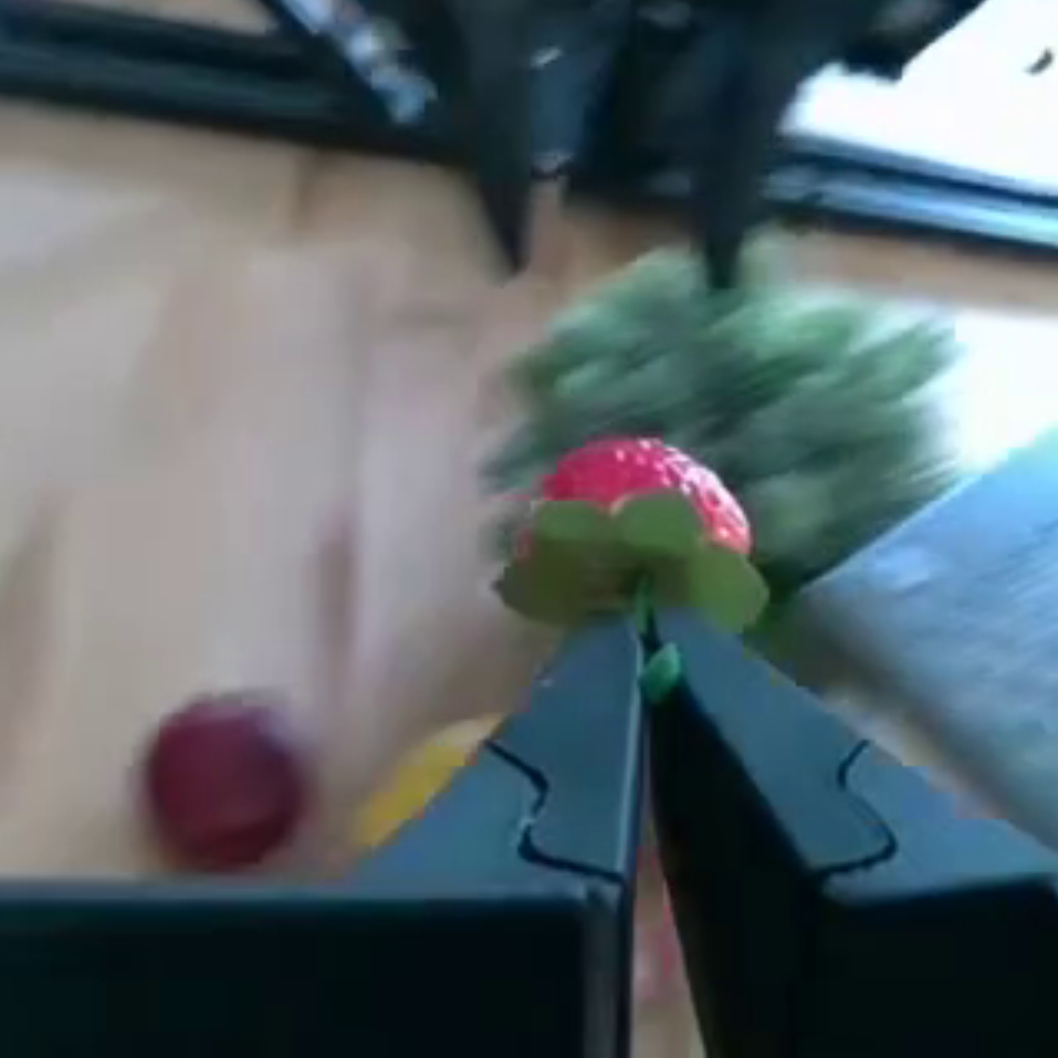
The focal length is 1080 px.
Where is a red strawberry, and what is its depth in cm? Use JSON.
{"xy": [621, 465], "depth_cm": 11.9}
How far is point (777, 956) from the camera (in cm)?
6.4
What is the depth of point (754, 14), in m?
0.231
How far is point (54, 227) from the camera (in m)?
0.456
